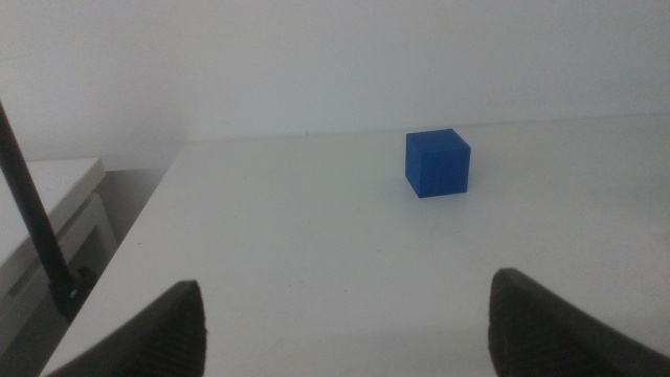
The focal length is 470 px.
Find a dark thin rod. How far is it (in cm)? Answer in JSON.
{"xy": [15, 168], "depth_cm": 42.0}
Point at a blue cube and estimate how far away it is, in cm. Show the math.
Location: (438, 151)
Edges: (405, 166), (469, 159)
Size in the image = √((469 − 405)² + (166 − 159)²) = 64 px
Actual size ≈ 6.5 cm
Distance from the camera = focal length × actual size / size in the image = 470 × 6.5 / 64 = 47.7 cm
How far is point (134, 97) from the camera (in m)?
0.596
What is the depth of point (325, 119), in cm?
61.3
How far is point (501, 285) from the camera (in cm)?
11.0
